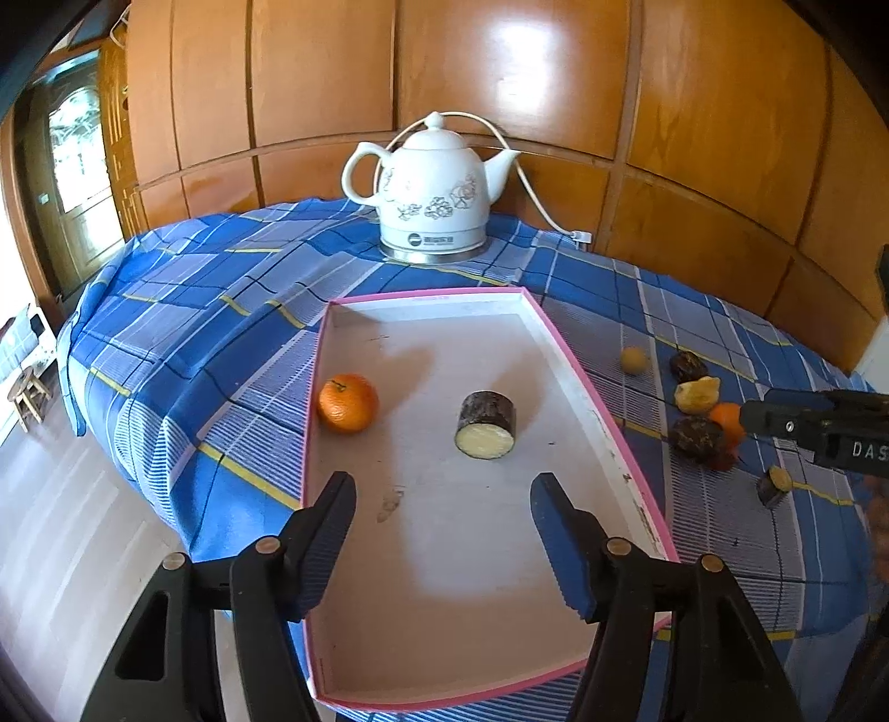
The small orange tangerine near x=348, y=409 appears at a camera distance of 20.4 cm.
In reality, the small orange tangerine near x=348, y=409 is 4.0 cm wide.
The depth at the white ceramic electric kettle near x=436, y=189 is 35.6 cm.
